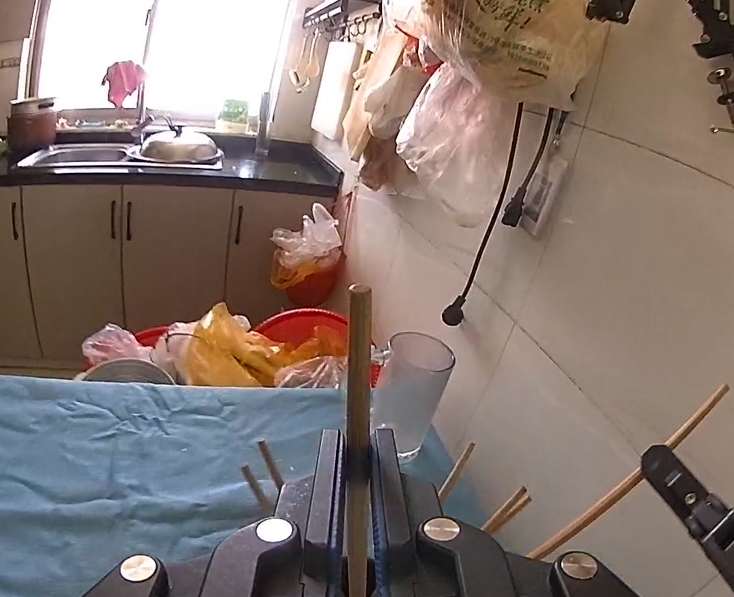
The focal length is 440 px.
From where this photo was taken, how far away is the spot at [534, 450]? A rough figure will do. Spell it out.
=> fifty-seven centimetres
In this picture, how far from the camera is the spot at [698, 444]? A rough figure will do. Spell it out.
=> thirty-four centimetres
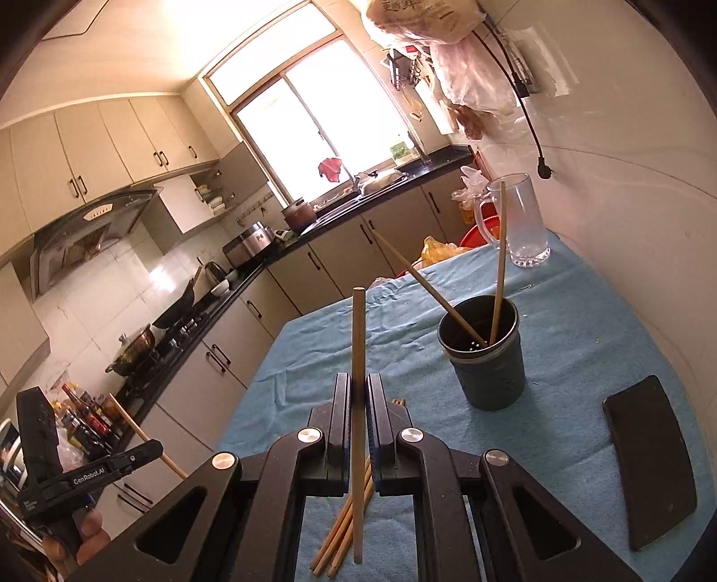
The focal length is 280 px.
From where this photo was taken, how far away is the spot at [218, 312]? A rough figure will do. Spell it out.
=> one hundred twenty-eight centimetres
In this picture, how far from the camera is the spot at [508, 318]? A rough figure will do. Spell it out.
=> twenty-four centimetres
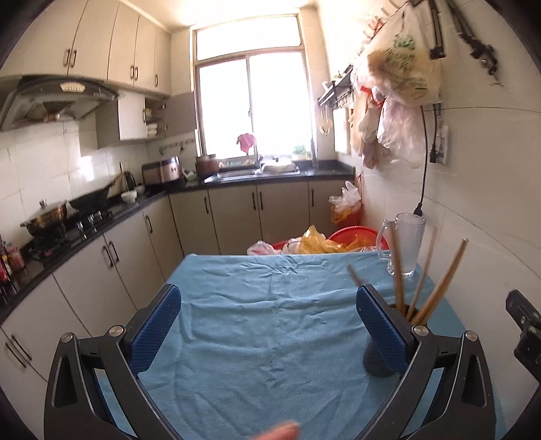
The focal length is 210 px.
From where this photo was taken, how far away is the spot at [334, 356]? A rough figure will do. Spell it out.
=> twenty-nine centimetres
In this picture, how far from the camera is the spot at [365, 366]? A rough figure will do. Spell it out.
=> twenty-five centimetres
